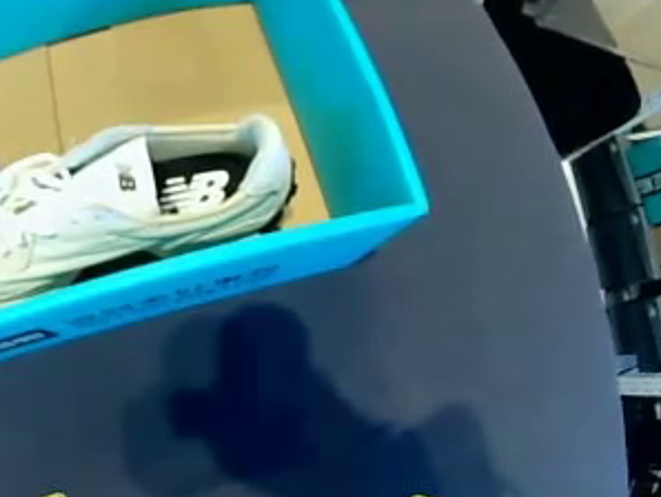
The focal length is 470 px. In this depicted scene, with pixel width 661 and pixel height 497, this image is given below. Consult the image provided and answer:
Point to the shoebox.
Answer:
(140, 296)

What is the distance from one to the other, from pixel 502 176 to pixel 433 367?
8.76 inches

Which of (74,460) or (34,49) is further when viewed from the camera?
(34,49)

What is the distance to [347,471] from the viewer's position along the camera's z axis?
35.7 cm

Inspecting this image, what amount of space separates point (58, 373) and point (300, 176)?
0.262 metres

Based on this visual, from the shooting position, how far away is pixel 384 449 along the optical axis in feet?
1.219

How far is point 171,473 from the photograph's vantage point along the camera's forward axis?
0.316 m

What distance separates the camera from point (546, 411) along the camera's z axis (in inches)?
17.04

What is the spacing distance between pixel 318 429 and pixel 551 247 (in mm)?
323

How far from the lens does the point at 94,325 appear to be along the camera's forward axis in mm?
287

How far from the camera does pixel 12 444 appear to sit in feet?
0.924

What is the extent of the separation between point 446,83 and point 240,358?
0.371 metres

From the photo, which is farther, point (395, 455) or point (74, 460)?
point (395, 455)

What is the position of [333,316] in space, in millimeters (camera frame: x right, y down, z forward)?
(3, 56, 386)

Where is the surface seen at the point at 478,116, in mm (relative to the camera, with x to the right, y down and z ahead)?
(169, -151, 496)

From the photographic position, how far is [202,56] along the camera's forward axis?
411 millimetres

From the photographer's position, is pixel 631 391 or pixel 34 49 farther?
pixel 631 391

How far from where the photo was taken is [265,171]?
10.93 inches
